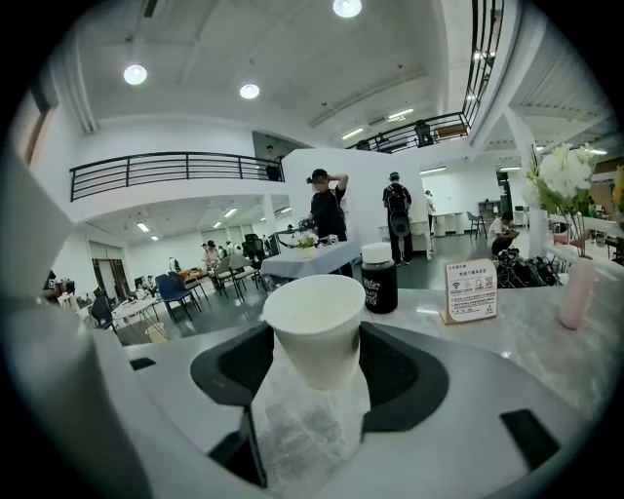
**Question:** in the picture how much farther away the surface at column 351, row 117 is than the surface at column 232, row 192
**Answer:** 1.31 m

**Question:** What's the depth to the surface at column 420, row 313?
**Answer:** 0.27 m

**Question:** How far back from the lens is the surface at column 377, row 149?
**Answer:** 3.97 m

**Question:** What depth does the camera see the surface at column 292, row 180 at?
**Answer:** 4.40 m

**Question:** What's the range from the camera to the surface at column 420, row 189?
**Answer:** 2.58 m

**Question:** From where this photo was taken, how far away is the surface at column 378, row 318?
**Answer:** 0.30 m

